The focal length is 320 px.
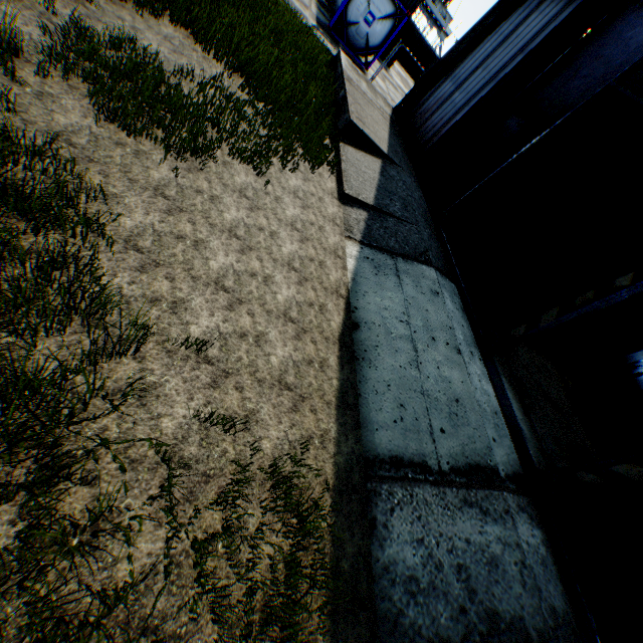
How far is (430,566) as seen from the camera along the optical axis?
3615 millimetres

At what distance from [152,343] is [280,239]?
110 inches

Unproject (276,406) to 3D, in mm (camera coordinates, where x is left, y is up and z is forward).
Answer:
(499, -948, 3592)

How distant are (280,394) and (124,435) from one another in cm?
160

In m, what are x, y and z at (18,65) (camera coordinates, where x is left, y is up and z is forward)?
(3.36, 2.83, 3.56)

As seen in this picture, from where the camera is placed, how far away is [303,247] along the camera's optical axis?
551cm

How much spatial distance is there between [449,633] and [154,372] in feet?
13.0

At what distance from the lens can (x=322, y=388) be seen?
4.18m

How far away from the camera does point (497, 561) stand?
155 inches

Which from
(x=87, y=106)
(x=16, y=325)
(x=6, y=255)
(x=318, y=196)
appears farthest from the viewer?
(x=318, y=196)

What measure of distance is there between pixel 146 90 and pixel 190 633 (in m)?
5.85

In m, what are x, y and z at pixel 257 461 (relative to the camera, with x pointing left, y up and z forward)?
(0.62, -1.37, 3.14)

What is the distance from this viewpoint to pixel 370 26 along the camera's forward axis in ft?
54.2

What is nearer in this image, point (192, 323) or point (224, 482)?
point (224, 482)

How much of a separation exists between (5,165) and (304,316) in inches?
134

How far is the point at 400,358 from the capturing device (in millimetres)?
5297

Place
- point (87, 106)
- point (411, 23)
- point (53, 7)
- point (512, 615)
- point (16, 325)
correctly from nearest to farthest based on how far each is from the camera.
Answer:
point (16, 325) < point (512, 615) < point (87, 106) < point (53, 7) < point (411, 23)

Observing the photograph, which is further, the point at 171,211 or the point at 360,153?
the point at 360,153

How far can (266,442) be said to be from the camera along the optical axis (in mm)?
3299

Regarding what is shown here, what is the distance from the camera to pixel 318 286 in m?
5.24

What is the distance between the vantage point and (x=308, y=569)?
296cm

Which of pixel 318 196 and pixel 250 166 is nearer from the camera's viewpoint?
pixel 250 166

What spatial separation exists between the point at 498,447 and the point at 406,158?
981 centimetres
